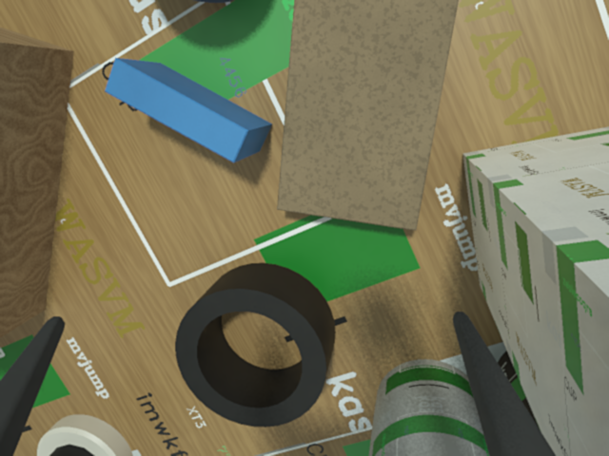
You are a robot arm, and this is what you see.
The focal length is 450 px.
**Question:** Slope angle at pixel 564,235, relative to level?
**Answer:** 90°

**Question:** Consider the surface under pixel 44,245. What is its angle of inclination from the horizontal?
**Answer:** 90°

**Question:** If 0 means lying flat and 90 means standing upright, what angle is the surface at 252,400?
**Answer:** 90°

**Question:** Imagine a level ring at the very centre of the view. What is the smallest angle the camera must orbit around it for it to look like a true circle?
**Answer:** 20°

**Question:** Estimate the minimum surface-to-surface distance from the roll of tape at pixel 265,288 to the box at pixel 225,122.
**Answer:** 84 millimetres

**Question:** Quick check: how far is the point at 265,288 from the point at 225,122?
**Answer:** 111 millimetres

